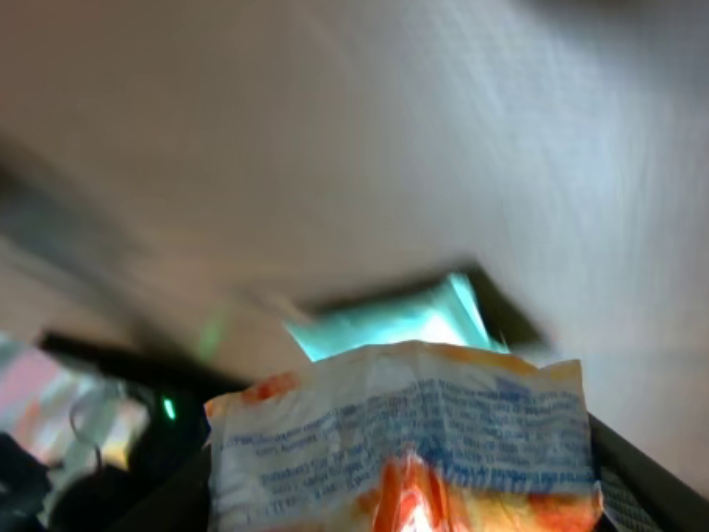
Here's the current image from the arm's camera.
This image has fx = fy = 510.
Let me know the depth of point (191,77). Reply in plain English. The depth is 182 millimeters.
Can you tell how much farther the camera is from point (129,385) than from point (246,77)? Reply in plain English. About 351 millimeters further away.
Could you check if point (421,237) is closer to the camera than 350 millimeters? yes
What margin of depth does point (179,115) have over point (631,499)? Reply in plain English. Point (179,115) is farther by 137 millimeters.
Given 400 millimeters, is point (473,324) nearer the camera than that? yes
